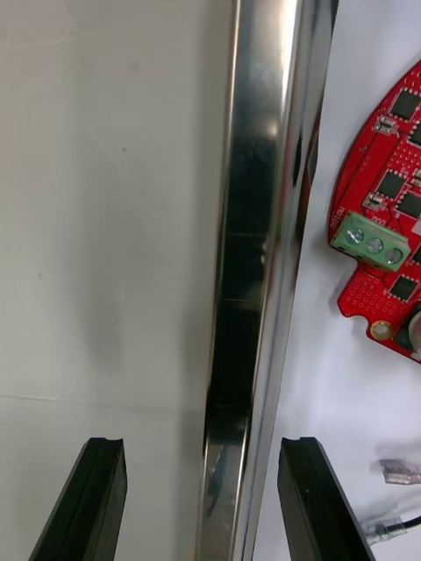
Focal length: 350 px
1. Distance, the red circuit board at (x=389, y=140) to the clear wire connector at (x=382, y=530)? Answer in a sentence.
The distance of the red circuit board at (x=389, y=140) from the clear wire connector at (x=382, y=530) is about 5.3 inches.
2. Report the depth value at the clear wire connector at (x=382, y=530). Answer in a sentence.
In this image, the depth of the clear wire connector at (x=382, y=530) is roughly 5.0 inches.
